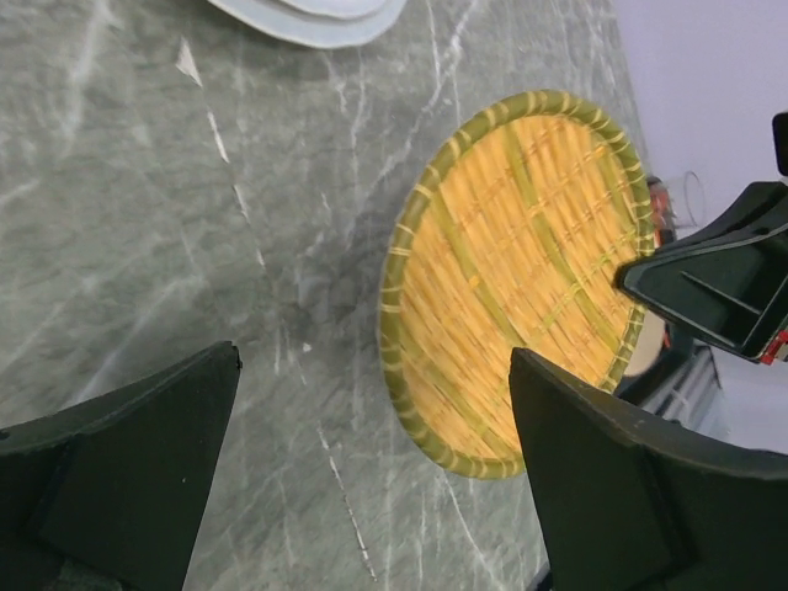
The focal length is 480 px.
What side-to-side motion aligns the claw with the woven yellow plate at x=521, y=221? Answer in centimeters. 6 centimeters to the right or so.
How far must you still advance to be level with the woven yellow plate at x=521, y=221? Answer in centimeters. Roughly 9 centimeters ahead of the tips.
